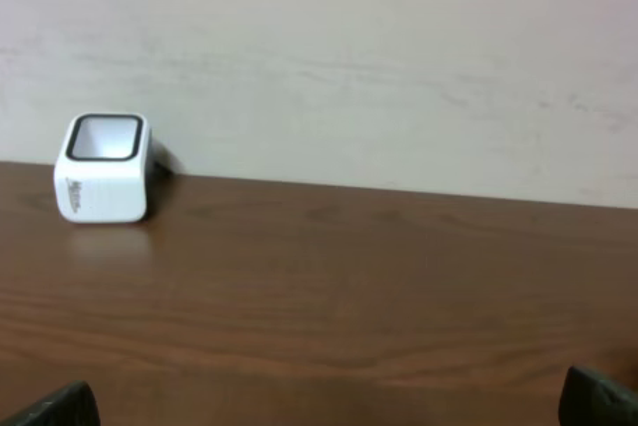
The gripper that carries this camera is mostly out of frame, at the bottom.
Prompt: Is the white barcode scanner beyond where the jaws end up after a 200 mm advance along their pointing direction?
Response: yes

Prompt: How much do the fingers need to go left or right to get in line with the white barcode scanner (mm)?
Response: left 223 mm

